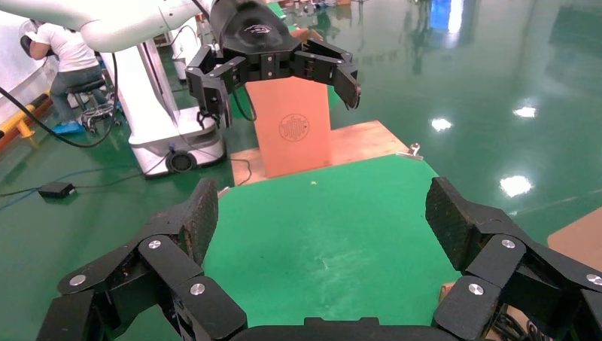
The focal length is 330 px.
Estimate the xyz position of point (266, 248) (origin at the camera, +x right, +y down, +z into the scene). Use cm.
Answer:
(-7.1, 16.2, 68.4)

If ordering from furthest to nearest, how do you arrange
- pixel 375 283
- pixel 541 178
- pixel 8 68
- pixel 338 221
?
pixel 8 68 → pixel 541 178 → pixel 338 221 → pixel 375 283

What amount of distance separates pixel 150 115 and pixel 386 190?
1458mm

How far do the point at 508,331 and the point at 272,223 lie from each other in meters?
0.470

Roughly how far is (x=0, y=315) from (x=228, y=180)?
1.130 metres

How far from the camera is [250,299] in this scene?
583 millimetres

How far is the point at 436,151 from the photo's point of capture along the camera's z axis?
1.781 meters

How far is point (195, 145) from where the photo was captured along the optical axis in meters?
1.941

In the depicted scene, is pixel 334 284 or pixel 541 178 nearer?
pixel 334 284

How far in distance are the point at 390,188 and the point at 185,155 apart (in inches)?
58.01

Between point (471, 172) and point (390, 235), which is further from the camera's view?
point (471, 172)

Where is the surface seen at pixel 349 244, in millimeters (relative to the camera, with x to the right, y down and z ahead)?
(99, 152, 672)

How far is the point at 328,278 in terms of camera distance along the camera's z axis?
2.007ft

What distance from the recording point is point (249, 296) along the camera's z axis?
587mm

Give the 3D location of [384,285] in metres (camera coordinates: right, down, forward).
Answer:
(0.149, 0.207, 0.587)

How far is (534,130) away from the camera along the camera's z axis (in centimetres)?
187.9

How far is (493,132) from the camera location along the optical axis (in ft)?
6.201

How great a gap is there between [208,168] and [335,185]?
4.523 feet

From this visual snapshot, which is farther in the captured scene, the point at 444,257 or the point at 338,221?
the point at 338,221

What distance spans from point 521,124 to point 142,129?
2185 mm

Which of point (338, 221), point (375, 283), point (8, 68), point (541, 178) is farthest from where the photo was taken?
point (8, 68)

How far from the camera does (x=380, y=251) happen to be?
0.650 m

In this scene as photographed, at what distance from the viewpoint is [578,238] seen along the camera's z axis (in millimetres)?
476
